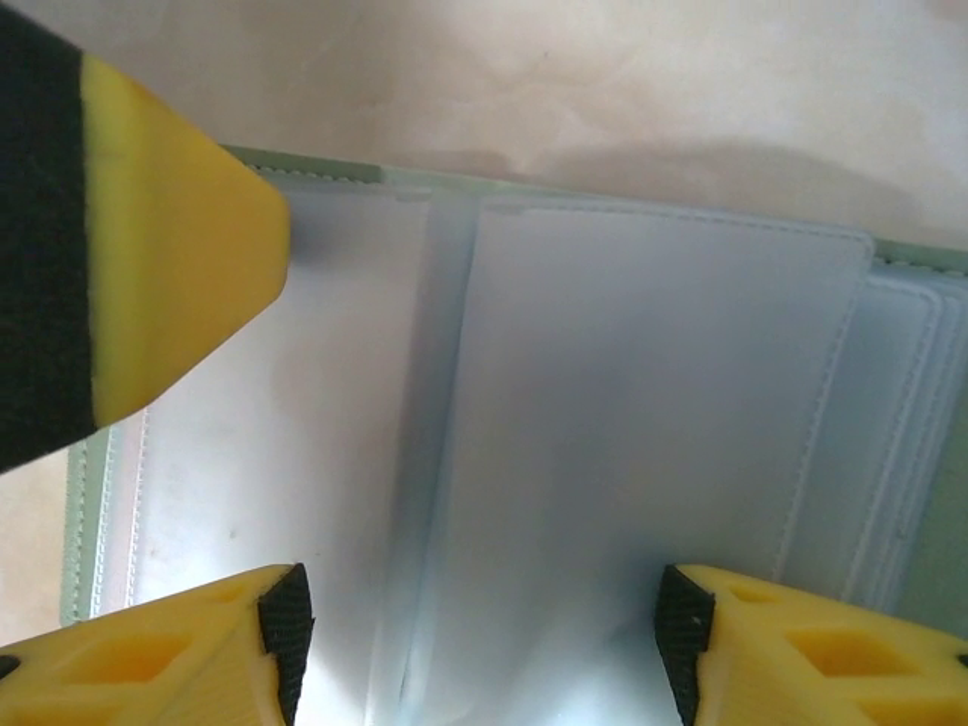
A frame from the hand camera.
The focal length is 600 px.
jaw alignment to the grey-green bifold card holder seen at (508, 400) - Right 0 cm and up 3 cm
the grey-green bifold card holder z distance from camera - 9 cm
